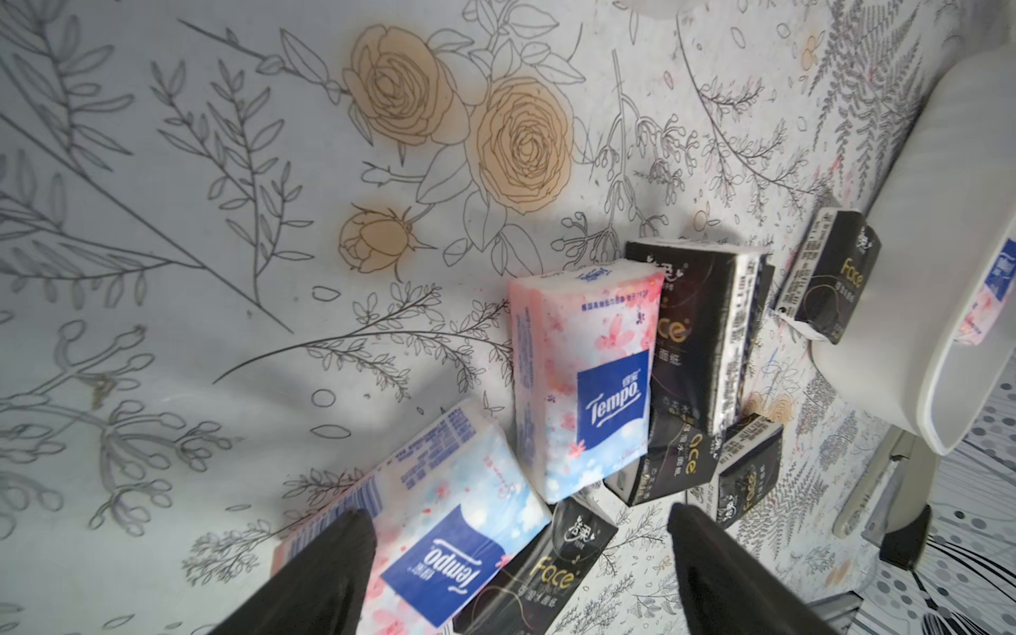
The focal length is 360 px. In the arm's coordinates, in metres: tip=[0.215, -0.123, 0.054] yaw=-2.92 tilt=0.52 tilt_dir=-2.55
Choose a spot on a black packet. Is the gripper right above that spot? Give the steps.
Black packet: at (550, 572)
Going straight down, the gripper lands at: (484, 475)
Error right in the image ~ 0.028 m
Error up in the image ~ -0.057 m
Image right, in the arm's axes = (cos(yaw), sin(yaw)) = (cos(-2.92), sin(-2.92)) = (-0.976, -0.220)
Image up, in the arm's axes = (-sin(yaw), cos(yaw)) = (0.220, -0.976)
Move = error right * image right + error up * image up = 0.028 * (-0.976, -0.220) + (-0.057) * (0.220, -0.976) = (-0.040, 0.049) m
New position = tip + move = (0.215, -0.123) + (-0.040, 0.049) = (0.175, -0.074) m
Length of the move = sqrt((-0.040)**2 + 0.049**2) = 0.063 m
Lined up (within 0.02 m)? 0.063 >= 0.02, so no
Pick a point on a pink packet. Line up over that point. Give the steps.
Pink packet: at (456, 527)
Going straight down, the gripper lands at: (484, 475)
Error right in the image ~ -0.011 m
Error up in the image ~ -0.012 m
Image right, in the arm's axes = (cos(yaw), sin(yaw)) = (cos(-2.92), sin(-2.92)) = (-0.976, -0.220)
Image up, in the arm's axes = (-sin(yaw), cos(yaw)) = (0.220, -0.976)
Move = error right * image right + error up * image up = -0.011 * (-0.976, -0.220) + (-0.012) * (0.220, -0.976) = (0.008, 0.014) m
New position = tip + move = (0.215, -0.123) + (0.008, 0.014) = (0.223, -0.109) m
Length of the move = sqrt(0.008**2 + 0.014**2) = 0.016 m
Lined up already (within 0.02 m)? 0.016 < 0.02, so yes
